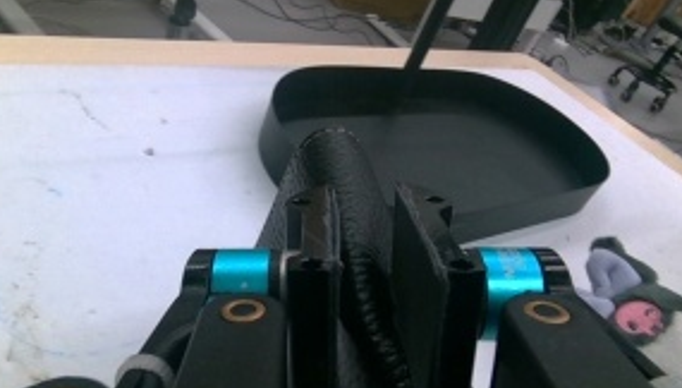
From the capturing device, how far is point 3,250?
0.21m

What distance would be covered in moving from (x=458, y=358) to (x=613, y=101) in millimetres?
3292

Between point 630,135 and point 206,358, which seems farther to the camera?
point 630,135

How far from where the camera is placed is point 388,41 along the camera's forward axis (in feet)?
8.21

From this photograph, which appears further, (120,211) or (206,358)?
(120,211)

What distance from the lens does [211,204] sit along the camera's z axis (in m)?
0.27

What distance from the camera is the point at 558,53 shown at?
3.29 m

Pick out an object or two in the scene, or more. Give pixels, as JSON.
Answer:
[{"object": "flat black textured leather-like pouch", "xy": [343, 192]}]

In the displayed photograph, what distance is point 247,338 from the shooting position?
66mm

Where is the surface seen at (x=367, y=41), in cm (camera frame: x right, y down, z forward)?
(11.5, -67.9, 239.0)

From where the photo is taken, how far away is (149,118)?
1.018 ft

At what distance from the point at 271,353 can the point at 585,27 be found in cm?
441.0

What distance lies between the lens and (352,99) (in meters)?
0.40

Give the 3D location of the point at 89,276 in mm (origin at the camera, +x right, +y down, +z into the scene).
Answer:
(-105, 35, 211)

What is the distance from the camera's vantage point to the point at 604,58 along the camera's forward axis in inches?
143.48

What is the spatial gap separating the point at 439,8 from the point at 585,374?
1.179 feet

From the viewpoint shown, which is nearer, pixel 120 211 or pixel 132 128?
pixel 120 211

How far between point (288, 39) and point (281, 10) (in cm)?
29.1
